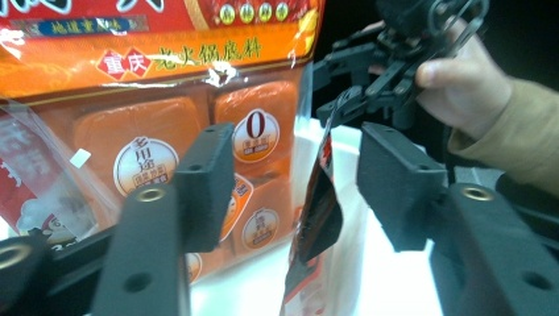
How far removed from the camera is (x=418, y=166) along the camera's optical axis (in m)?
0.079

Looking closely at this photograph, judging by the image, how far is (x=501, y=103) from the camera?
26.7 centimetres

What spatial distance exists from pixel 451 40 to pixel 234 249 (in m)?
0.252

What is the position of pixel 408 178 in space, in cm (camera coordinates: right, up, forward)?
(3.6, -0.6, 7.9)

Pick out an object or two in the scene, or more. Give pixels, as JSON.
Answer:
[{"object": "thin dark-edged sauce sachet", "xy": [317, 217]}]

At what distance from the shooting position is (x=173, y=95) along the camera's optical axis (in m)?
0.149

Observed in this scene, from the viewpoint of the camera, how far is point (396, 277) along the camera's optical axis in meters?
0.254

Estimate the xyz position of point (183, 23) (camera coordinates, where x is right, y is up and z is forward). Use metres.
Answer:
(-0.047, 0.067, 0.141)

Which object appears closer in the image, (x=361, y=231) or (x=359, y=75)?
(x=361, y=231)

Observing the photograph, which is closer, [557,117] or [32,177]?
[32,177]

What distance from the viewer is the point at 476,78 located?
0.244 meters

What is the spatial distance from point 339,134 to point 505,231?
0.346 m

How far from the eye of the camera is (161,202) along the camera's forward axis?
7.3 cm

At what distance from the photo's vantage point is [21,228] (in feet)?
0.545

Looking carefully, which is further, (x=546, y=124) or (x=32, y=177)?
(x=546, y=124)

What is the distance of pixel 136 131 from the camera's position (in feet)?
0.475

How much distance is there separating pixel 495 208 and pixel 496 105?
0.261 meters

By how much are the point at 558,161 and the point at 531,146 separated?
28 mm
